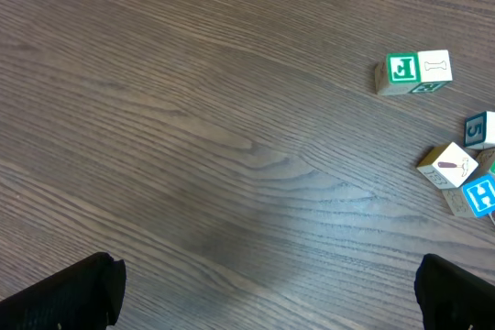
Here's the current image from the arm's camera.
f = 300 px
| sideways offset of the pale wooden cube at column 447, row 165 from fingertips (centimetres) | 17 to the right |
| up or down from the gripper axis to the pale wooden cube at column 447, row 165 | down |
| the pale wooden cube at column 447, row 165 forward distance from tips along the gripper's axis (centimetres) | 17 |
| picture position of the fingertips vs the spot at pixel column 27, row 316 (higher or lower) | higher |
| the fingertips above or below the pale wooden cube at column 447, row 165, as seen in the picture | below |
